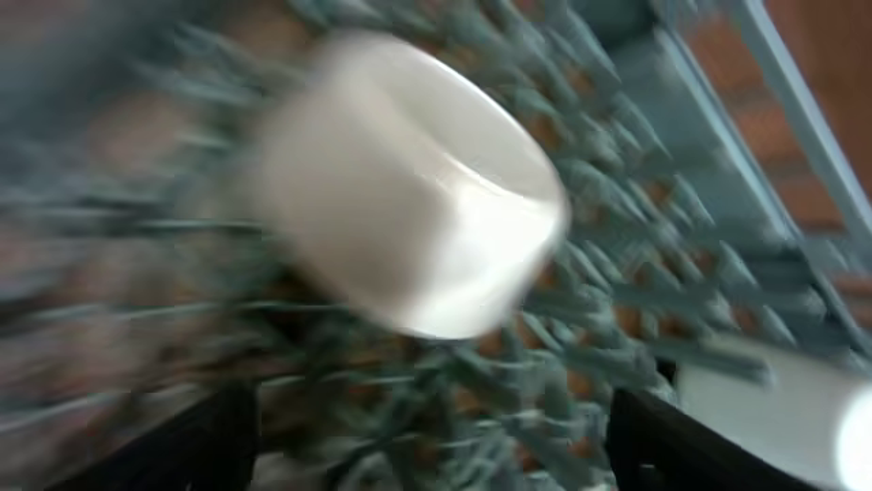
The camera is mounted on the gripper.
| the white cup at pixel (797, 422) distance from fingertips | 24 cm |
